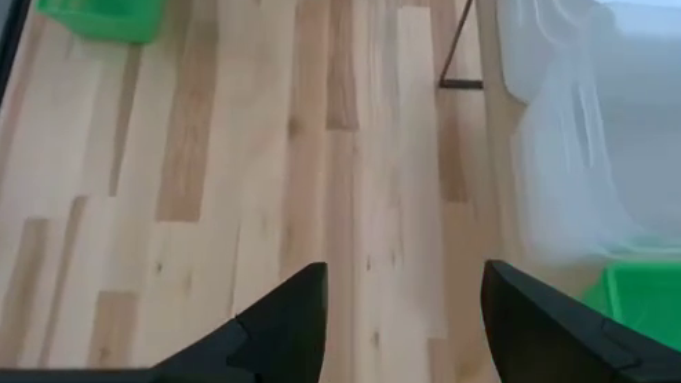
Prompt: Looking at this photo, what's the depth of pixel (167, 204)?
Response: 49.0 cm

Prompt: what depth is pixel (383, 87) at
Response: 55.5 cm

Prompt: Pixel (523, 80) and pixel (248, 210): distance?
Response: 30.3 cm

